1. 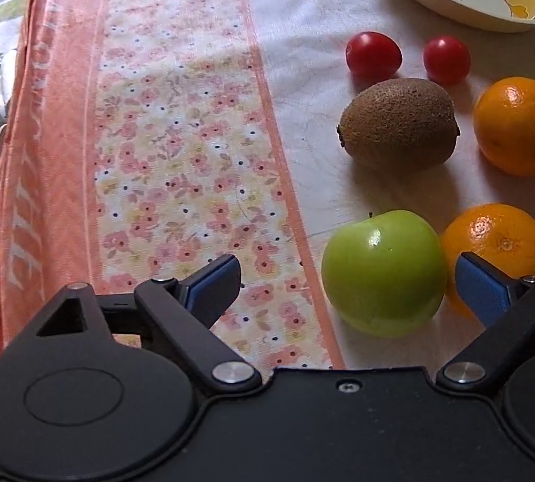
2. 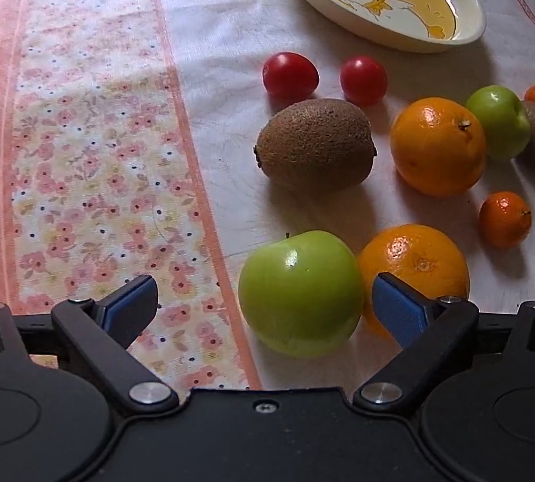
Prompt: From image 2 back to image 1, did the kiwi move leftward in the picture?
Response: No.

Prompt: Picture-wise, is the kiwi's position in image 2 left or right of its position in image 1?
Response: Left.

